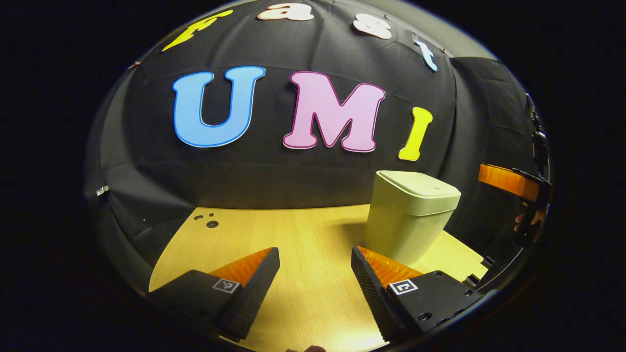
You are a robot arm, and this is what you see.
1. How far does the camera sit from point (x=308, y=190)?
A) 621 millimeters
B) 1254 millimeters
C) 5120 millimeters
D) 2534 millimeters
A
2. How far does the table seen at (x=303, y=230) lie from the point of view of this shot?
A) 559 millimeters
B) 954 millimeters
A
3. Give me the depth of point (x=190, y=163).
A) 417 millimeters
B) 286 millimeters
A
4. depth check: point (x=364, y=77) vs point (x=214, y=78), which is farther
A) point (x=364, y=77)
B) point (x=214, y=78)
A
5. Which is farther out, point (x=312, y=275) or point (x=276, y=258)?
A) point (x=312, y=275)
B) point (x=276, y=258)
A
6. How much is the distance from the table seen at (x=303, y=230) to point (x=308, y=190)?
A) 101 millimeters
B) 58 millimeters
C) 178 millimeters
C
